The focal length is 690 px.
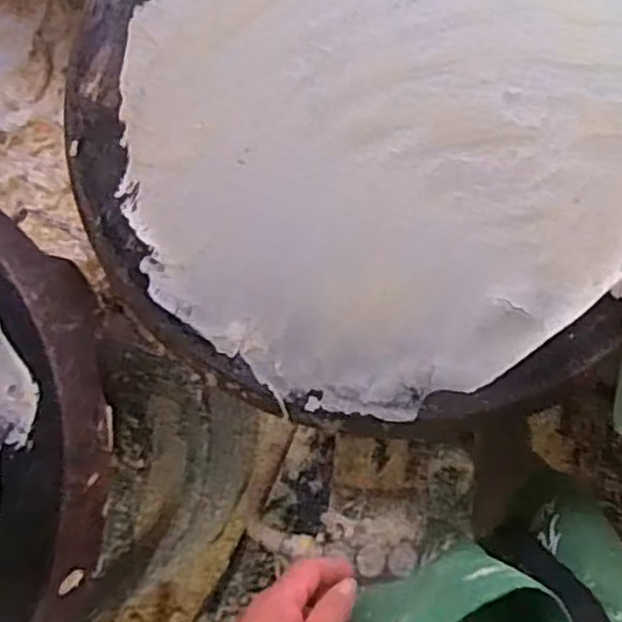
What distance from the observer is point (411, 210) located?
0.608 meters

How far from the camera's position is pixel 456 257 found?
23.40 inches

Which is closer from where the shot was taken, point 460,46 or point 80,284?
point 460,46

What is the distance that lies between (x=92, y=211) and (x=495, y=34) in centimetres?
41.1

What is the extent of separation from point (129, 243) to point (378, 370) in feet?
0.837

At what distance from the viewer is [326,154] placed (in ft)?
2.053

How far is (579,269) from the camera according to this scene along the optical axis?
0.569m

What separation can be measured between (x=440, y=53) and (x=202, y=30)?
8.97 inches

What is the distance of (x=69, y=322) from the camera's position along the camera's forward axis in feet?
2.249

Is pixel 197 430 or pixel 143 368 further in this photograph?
pixel 197 430

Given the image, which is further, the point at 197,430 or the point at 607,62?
the point at 197,430

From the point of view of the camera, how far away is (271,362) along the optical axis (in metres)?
0.628

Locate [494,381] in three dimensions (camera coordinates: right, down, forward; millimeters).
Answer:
(160, 60, 585)

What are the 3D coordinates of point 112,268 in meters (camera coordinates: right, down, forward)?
(-0.177, -0.043, 0.681)

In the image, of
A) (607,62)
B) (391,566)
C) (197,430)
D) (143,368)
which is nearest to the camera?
(607,62)

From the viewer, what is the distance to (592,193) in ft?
1.885

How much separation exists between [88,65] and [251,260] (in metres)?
0.253

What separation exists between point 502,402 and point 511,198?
0.590 feet

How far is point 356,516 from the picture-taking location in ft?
2.238

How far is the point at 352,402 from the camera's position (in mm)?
613

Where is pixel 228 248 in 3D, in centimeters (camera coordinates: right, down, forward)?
(-7.0, -5.9, 64.1)

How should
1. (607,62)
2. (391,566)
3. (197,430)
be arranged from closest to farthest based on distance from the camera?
(607,62), (391,566), (197,430)

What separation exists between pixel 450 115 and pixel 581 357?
0.813ft
